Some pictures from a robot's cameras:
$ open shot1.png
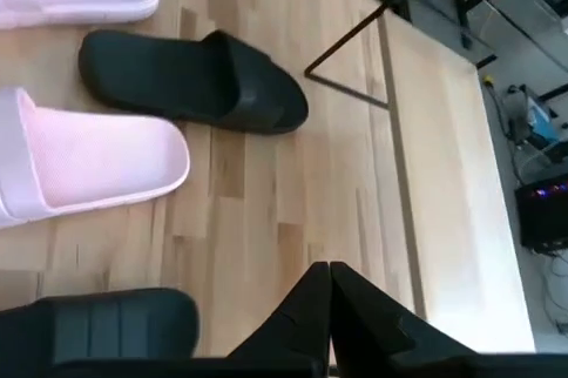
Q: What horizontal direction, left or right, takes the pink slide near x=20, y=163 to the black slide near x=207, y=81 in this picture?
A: Right
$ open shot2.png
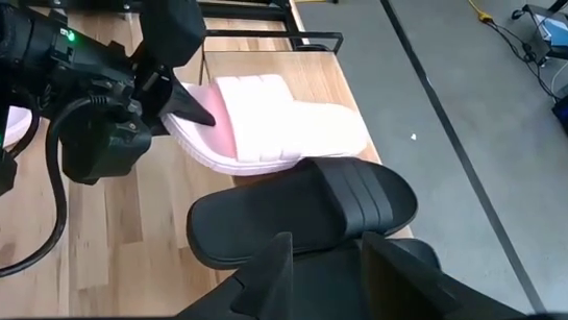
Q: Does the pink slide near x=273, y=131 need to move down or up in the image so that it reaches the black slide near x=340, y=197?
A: Down
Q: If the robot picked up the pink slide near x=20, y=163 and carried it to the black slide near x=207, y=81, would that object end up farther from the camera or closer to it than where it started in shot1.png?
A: Farther
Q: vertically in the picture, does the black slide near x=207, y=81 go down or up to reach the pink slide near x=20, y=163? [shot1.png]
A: Down
